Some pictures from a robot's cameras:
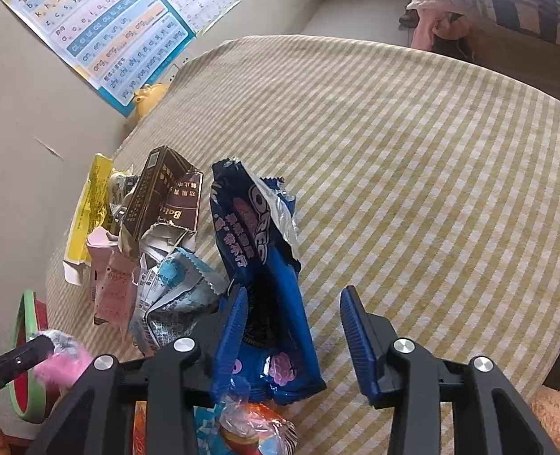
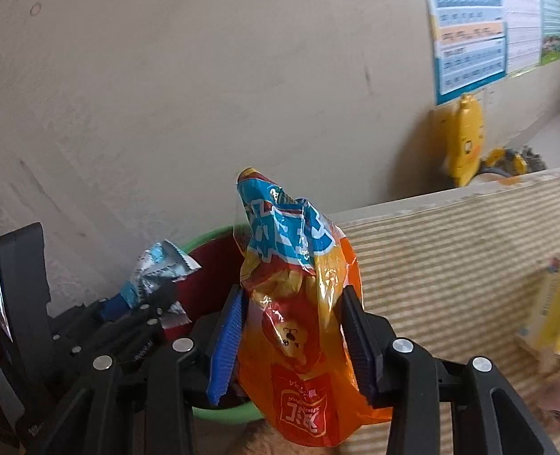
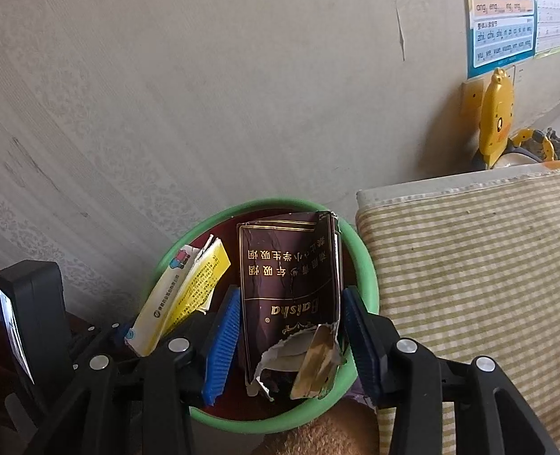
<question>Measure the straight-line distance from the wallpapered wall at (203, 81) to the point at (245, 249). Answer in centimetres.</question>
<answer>Roughly 28.3 cm.</answer>
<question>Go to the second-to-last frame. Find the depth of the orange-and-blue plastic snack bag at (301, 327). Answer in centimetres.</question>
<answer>Roughly 10.4 cm.</answer>
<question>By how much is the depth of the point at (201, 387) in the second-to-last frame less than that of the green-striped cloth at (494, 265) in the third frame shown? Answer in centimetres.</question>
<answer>13.4 cm.</answer>
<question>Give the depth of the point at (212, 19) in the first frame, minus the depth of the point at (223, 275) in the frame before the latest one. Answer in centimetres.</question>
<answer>37.4 cm.</answer>
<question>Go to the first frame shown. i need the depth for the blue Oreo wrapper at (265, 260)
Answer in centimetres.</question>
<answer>Roughly 11.4 cm.</answer>
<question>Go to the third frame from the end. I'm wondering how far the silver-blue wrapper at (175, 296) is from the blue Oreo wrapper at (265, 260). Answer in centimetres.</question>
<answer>Roughly 6.1 cm.</answer>
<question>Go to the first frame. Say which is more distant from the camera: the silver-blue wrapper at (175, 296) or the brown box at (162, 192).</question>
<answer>The brown box.</answer>
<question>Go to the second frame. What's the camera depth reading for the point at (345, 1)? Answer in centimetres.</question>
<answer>Roughly 32.2 cm.</answer>
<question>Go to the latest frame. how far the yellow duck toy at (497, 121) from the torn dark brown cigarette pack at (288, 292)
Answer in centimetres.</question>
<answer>Roughly 61.7 cm.</answer>
